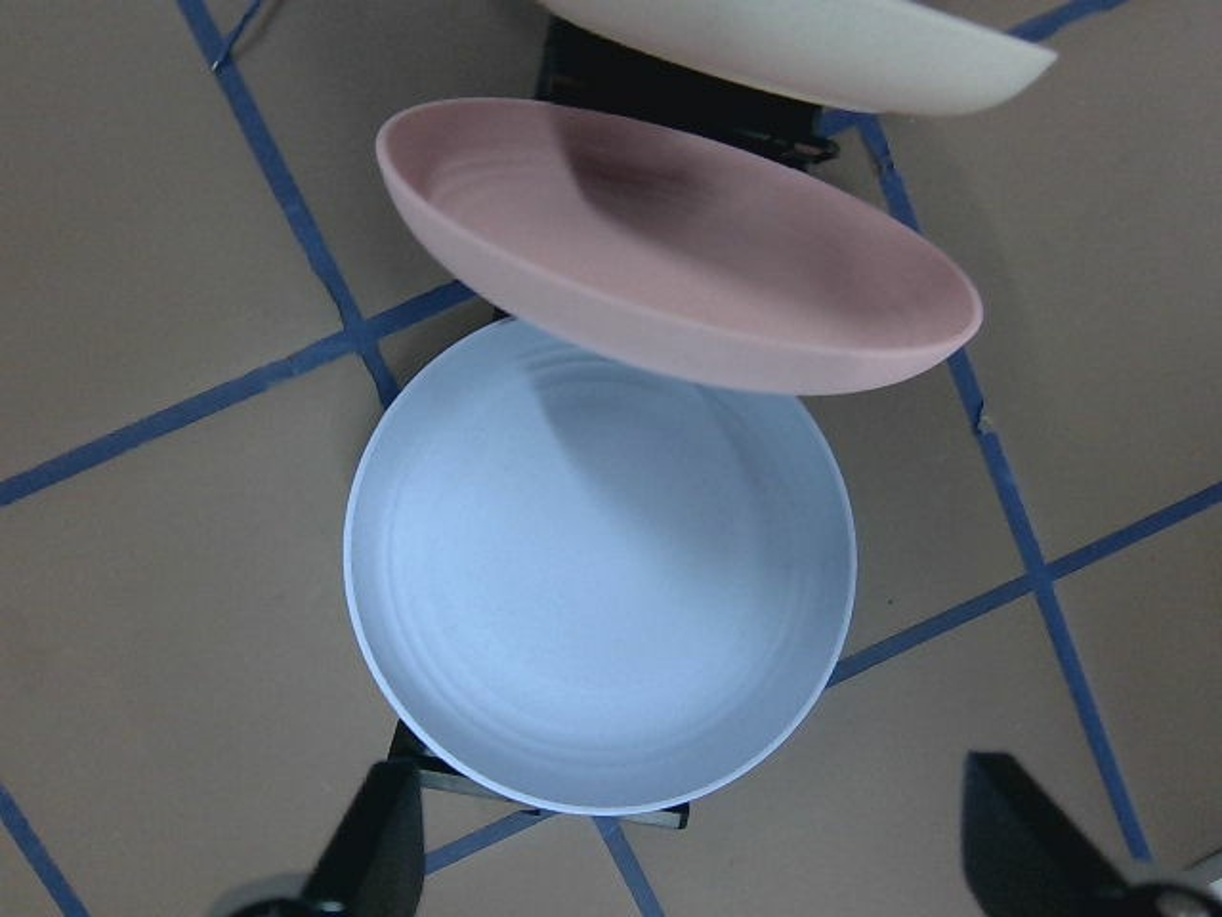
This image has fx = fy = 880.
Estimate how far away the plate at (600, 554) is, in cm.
36.0
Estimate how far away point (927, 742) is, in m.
0.43
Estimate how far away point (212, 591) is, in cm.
38.3
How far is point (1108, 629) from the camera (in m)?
0.44
